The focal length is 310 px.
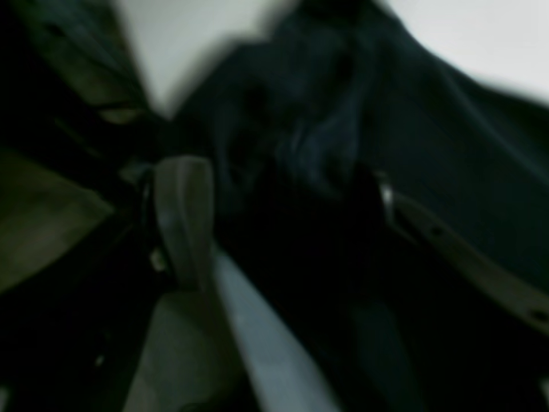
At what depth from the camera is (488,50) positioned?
0.188 meters

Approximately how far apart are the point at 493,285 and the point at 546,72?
0.620 ft

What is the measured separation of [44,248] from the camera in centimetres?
112.4

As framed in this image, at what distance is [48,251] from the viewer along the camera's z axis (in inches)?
44.07

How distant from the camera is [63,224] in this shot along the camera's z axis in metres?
1.145

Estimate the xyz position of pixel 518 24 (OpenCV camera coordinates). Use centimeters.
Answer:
(14.9, -11.1, 18.9)

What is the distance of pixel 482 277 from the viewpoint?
6.0 centimetres

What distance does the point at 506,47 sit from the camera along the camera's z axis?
0.187 m

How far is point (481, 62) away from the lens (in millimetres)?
184

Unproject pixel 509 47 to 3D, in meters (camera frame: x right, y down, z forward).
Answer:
(0.141, -0.095, 0.186)

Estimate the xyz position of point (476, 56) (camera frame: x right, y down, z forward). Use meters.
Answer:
(0.122, -0.090, 0.187)

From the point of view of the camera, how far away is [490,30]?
0.630 ft

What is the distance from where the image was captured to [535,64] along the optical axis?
18.0 centimetres

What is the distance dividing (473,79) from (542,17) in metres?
0.068
